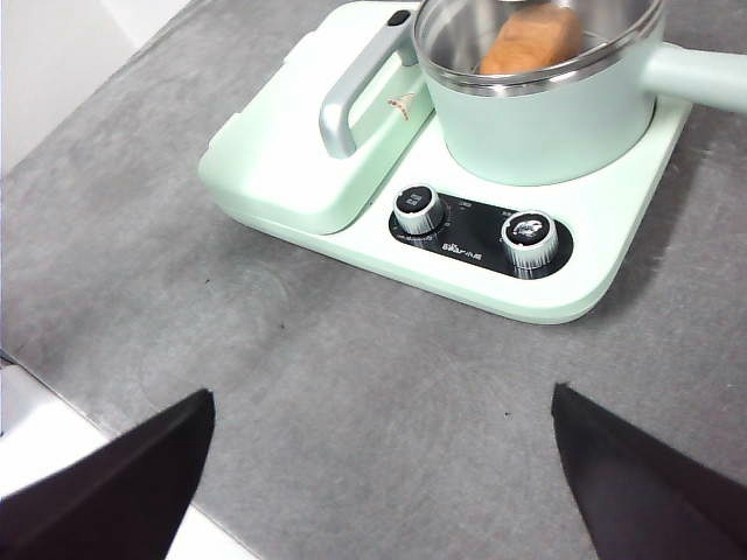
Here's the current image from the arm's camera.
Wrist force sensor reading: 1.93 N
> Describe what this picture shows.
A pale green electric cooking appliance with a pot and a lidded section sits on a dark grey surface, with two dark gripper fingers in the foreground.
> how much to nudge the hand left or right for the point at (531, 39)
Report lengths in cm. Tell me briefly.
Close to 9.2 cm right.
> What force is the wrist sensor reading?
1.93 N
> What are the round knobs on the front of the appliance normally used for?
Adjusting its settings
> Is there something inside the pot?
Yes, there is an orange-brown object inside the pot.
